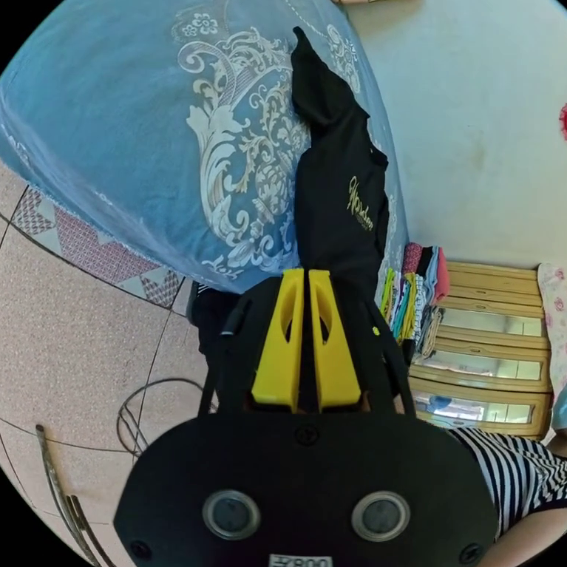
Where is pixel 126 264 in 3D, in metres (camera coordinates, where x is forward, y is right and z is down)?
(0.574, -0.518, -0.059)

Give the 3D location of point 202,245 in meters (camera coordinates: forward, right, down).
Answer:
(0.215, -0.088, -0.041)

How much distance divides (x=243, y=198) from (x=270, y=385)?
0.689 ft

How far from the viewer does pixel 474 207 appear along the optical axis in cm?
96.4

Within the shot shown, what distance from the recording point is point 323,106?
0.32 metres

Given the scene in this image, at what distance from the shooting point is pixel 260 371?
70 millimetres

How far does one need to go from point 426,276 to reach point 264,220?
1445 mm

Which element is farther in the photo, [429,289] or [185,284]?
[429,289]

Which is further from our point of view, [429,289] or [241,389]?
[429,289]

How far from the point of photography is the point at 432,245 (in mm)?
1539

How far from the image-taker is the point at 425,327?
1113 mm

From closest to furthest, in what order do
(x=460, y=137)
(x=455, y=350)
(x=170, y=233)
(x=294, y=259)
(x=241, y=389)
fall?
1. (x=241, y=389)
2. (x=170, y=233)
3. (x=294, y=259)
4. (x=460, y=137)
5. (x=455, y=350)

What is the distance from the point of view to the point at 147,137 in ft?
0.42

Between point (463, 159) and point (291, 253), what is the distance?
4.077 feet

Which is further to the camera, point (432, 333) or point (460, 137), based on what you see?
point (432, 333)

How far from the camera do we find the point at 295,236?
12.40 inches

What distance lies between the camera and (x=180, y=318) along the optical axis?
0.76 m

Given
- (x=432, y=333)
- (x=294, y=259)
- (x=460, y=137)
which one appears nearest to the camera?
(x=294, y=259)

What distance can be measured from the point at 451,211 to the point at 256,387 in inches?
66.56

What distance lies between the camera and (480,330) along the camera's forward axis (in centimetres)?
121.5

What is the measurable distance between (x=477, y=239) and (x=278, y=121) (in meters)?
1.86

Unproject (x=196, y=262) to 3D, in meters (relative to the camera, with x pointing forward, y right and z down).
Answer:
(0.240, -0.107, -0.025)

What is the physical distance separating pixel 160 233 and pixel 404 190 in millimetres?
1489
